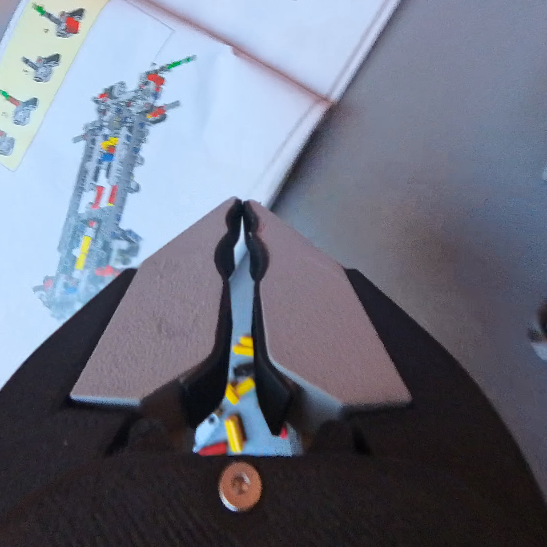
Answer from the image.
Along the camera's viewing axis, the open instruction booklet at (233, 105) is nineteen centimetres out.
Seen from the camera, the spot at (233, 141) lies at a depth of nineteen centimetres.
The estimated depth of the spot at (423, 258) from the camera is twenty centimetres.
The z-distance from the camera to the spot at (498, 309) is nineteen centimetres.
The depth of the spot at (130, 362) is seven centimetres.
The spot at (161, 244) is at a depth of twenty centimetres.
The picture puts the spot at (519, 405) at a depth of nineteen centimetres.
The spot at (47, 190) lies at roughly twenty-one centimetres from the camera.
